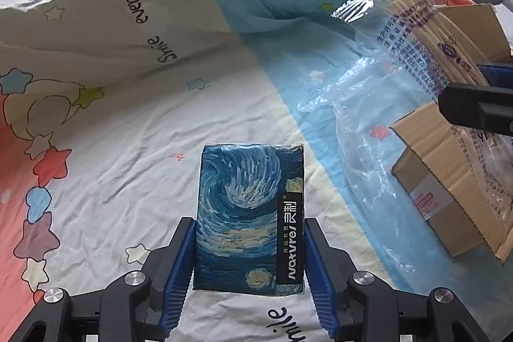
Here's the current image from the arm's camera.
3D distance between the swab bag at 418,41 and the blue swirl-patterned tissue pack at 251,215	0.103 m
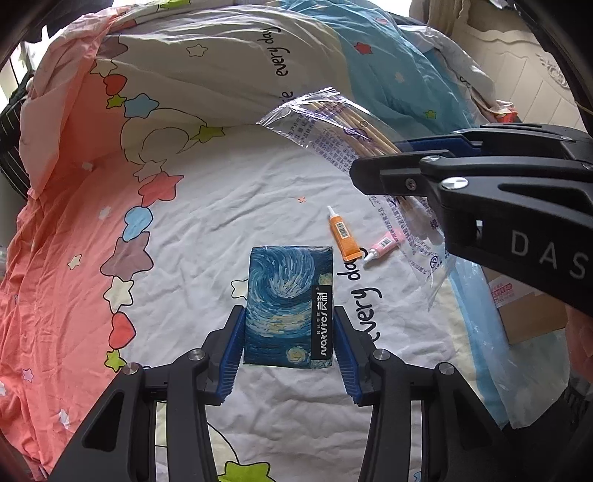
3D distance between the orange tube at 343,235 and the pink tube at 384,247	0.054 m
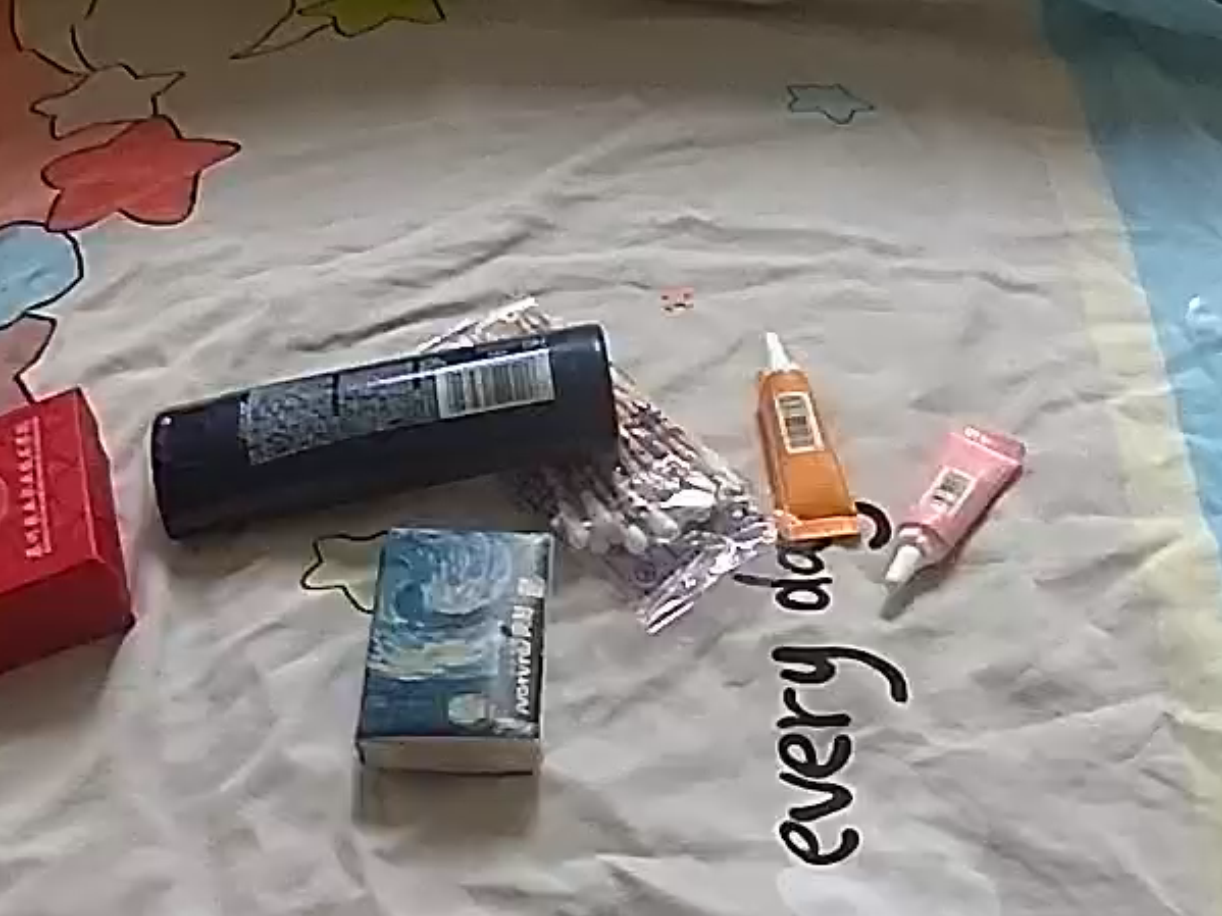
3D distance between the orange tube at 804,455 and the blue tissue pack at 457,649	0.122 m
